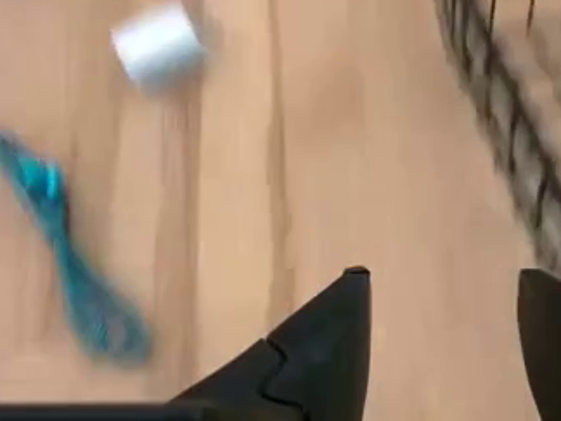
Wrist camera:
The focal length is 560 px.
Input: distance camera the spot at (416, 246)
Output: 27.8cm
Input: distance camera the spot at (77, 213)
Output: 32.0cm
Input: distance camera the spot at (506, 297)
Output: 25.9cm
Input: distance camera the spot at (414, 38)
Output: 33.1cm
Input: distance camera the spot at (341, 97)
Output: 32.2cm
